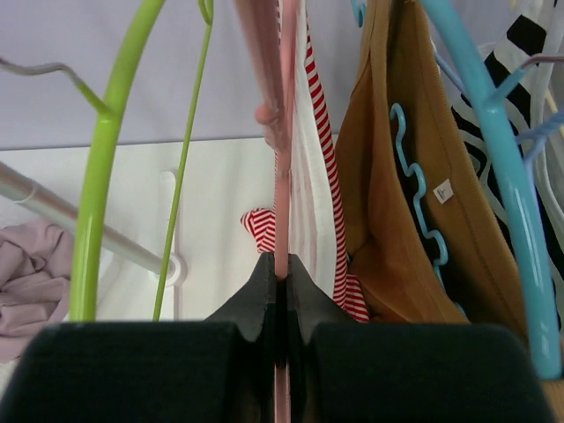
Depth comparison of the spot at (149, 217) and the spot at (154, 265): the farther is the spot at (149, 217).
The depth gap between the spot at (107, 152) and the farther spot at (180, 249) is 0.45 m.
Measured from the camera, the spot at (168, 88) is 0.53 m away.
